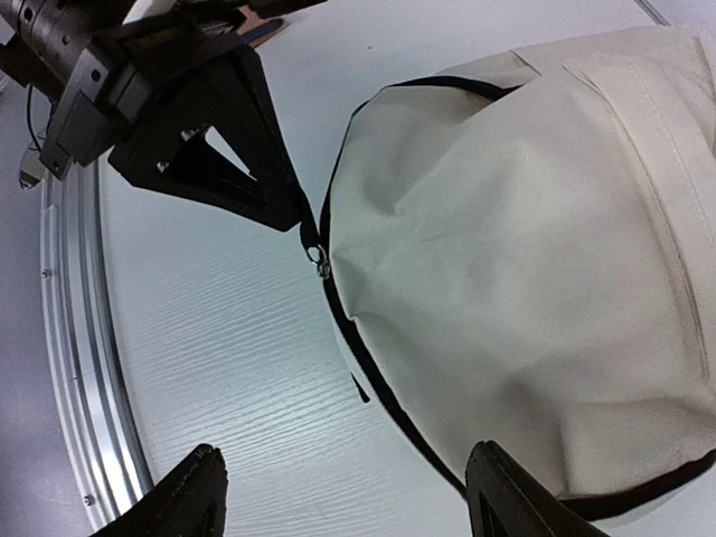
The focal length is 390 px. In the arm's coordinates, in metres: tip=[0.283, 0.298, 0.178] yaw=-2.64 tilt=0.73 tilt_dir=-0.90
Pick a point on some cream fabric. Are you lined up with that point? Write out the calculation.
Cream fabric: pixel (523, 243)
Spot straight below the gripper: (390, 402)
Offset right in the image ≈ 0.069 m
Offset up in the image ≈ 0.078 m
Image right, in the arm's axes = (cos(yaw), sin(yaw)) = (cos(-2.64), sin(-2.64)) = (-0.877, -0.481)
Image up, in the arm's axes = (-sin(yaw), cos(yaw)) = (0.481, -0.877)
Move = offset right × image right + offset up × image up = 0.069 × (-0.877, -0.481) + 0.078 × (0.481, -0.877) = (-0.023, -0.102) m
New position = tip + move = (0.283, 0.298) + (-0.023, -0.102) = (0.260, 0.196) m
Length of the move = √((-0.023)² + (-0.102)²) = 0.105 m
Lined up (within 0.02 m)? 0.105 ≥ 0.02, so no
